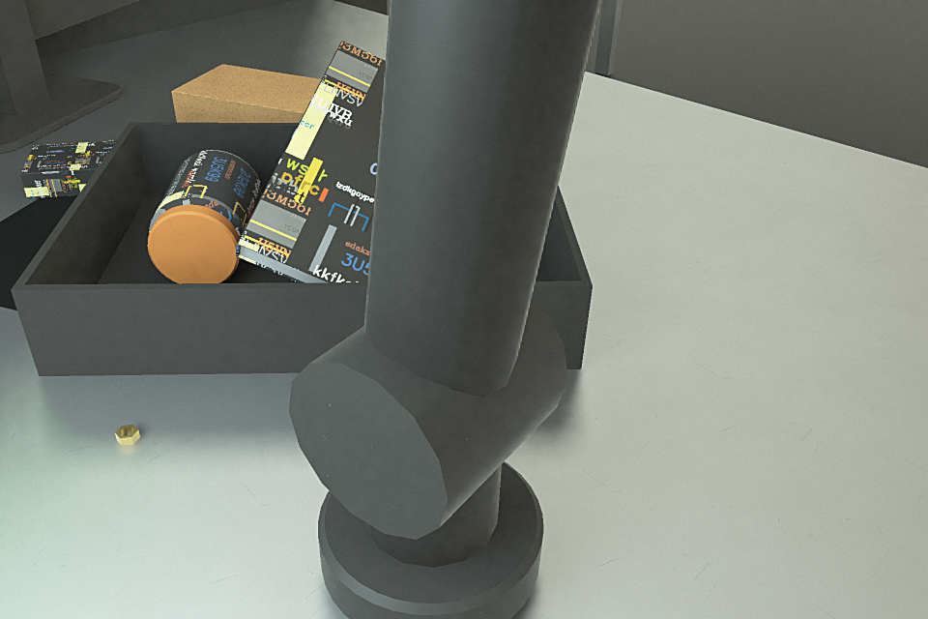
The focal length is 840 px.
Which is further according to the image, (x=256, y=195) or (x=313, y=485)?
(x=256, y=195)

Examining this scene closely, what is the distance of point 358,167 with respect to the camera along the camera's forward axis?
0.68 meters

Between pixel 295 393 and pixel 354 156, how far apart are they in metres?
0.33

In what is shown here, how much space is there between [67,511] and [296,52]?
2.929 feet

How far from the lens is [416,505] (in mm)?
380

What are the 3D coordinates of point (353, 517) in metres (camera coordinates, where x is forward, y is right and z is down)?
(0.466, -0.061, 0.116)

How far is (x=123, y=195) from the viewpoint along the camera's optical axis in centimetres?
77.7

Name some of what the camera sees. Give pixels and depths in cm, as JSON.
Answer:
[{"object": "jar", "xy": [203, 218], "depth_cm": 66.5}, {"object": "box", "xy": [62, 167], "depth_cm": 83.7}]

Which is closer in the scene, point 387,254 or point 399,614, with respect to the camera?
point 387,254

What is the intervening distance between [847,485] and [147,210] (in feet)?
2.16

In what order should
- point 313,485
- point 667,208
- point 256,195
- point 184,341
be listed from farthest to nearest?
point 667,208
point 256,195
point 184,341
point 313,485

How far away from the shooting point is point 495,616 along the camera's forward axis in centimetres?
43.8

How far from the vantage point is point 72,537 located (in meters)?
0.49

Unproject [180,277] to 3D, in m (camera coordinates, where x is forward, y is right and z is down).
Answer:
(0.695, -0.235, -0.027)

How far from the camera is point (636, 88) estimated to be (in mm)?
1161

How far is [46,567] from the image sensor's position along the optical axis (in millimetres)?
475

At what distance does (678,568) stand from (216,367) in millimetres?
350

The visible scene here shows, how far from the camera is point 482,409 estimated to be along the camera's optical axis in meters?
0.38
